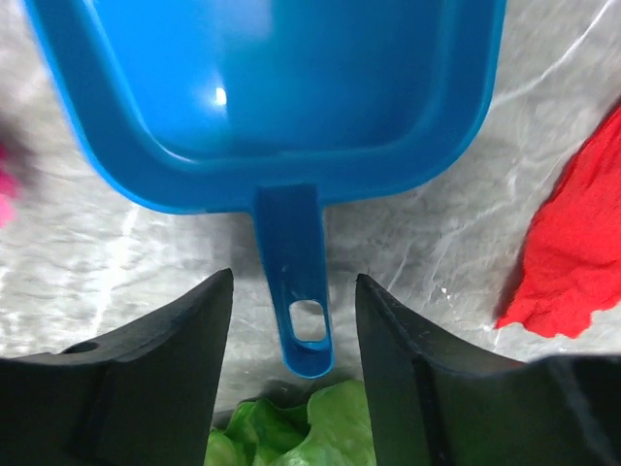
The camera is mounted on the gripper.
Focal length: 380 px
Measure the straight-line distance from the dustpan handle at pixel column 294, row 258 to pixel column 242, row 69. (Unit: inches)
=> The distance is about 2.4 inches.
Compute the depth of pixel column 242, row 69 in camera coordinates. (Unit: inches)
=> 4.5 inches, roughly.
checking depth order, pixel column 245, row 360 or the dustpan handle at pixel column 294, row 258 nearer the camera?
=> The dustpan handle at pixel column 294, row 258 is closer to the camera.
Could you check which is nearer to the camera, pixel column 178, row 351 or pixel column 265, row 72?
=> Pixel column 178, row 351.
